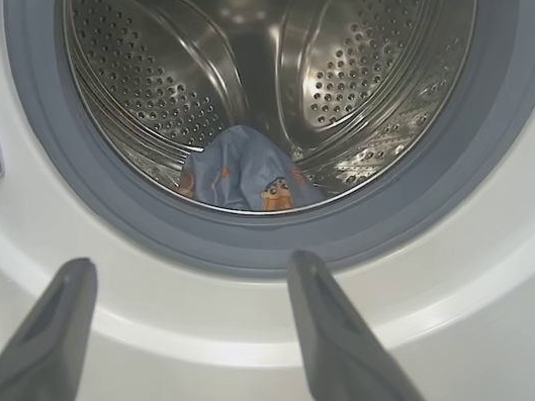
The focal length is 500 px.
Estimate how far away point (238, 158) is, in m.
0.55
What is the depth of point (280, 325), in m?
0.41
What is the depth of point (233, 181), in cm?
53.2
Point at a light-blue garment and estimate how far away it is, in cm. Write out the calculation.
Position in the image: (243, 177)
Edges: (188, 157), (306, 181)
Apparent span = sqrt((306 - 188)^2 + (181 - 157)^2) = 120 px
Actual span: about 12.9 cm
Distance from the camera = focal length * actual span / apparent span = 500 * 12.9 / 120 = 53.8 cm
